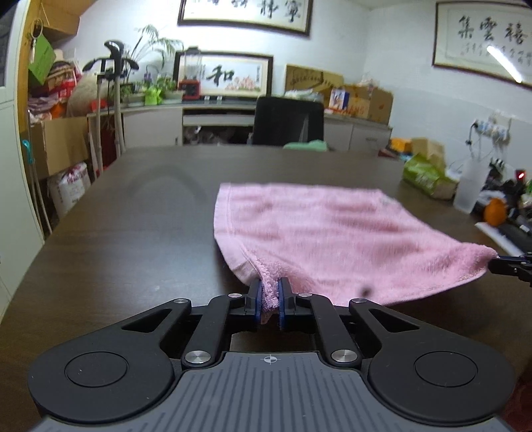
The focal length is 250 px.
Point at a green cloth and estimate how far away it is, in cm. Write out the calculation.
Location: (318, 143)
Opposite edges: (288, 143), (327, 146)
Span in the image = √((327 - 288)² + (146 - 143)²) = 39 px
Physical span ≈ 23.7 cm
Distance = focal length × physical span / span in the image = 250 × 23.7 / 39 = 151.9 cm
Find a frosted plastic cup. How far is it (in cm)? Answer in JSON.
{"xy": [475, 173], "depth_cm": 45.2}
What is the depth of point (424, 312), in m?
0.22
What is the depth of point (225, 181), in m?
0.45
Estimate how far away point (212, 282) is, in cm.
23.4
